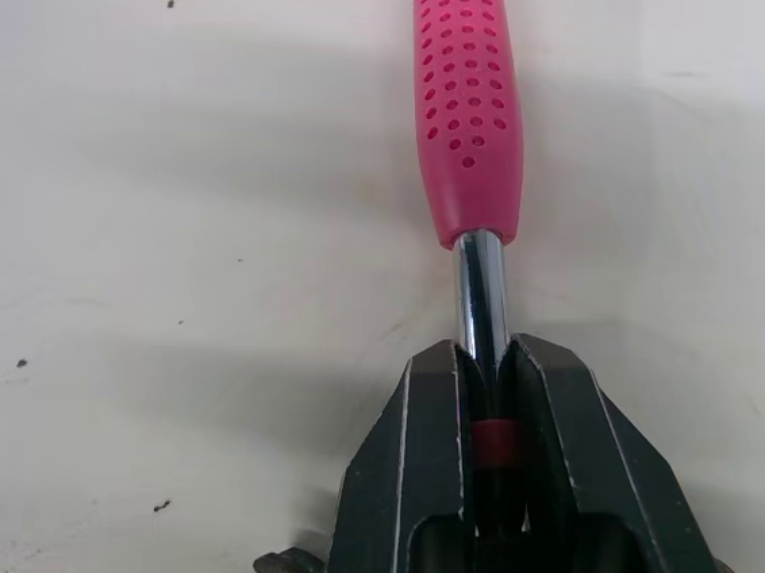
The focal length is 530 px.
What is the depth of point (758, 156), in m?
0.12
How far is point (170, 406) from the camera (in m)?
0.10
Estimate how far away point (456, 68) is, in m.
0.11
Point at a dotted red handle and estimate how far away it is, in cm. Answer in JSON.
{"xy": [466, 102], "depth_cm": 10.3}
